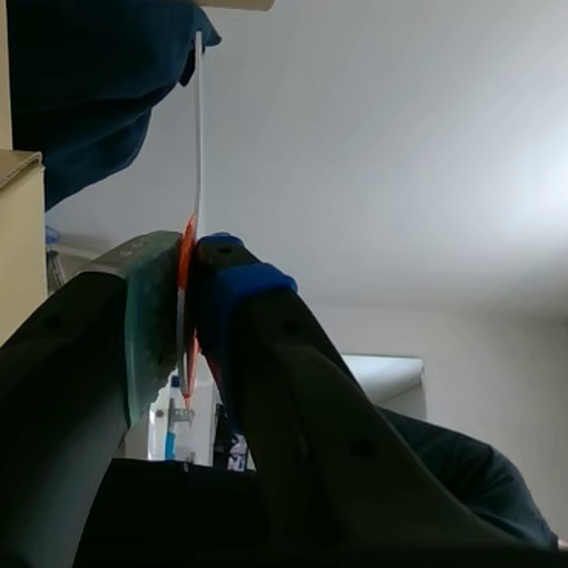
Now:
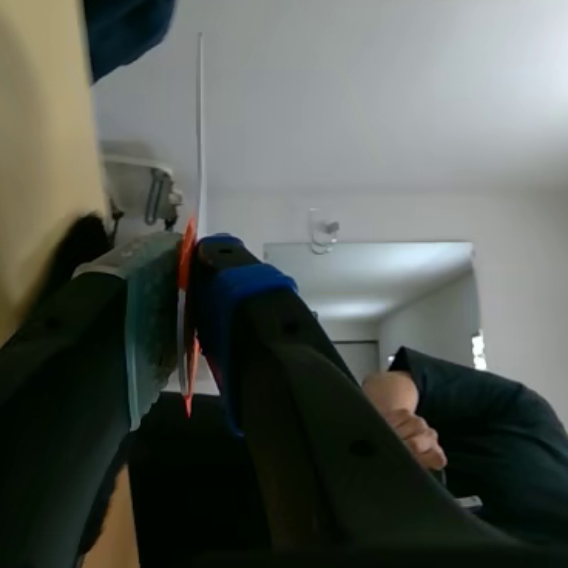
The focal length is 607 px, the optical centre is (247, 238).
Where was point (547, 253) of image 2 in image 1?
[495, 376]
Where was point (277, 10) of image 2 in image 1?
[246, 126]
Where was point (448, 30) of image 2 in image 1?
[407, 159]
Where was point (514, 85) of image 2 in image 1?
[467, 214]
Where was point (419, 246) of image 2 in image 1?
[370, 359]
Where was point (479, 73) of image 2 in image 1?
[434, 200]
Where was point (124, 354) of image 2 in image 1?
on the gripper
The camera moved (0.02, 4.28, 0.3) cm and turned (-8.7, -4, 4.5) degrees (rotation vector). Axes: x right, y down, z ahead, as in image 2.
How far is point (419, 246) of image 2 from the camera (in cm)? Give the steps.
Same point in image 1: (370, 359)
Lens distortion: small
Without the rotation = (370, 359) rotated by (8.7, 4, -4.5) degrees = (418, 255)
Parallax in y = 255 - 246 = 9 px, too small to triangulate
Estimated depth: about 254.2 cm
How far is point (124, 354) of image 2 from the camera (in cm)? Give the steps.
Same point in image 1: it moves with the camera, so can't triangulate
Estimated depth: about 10.0 cm
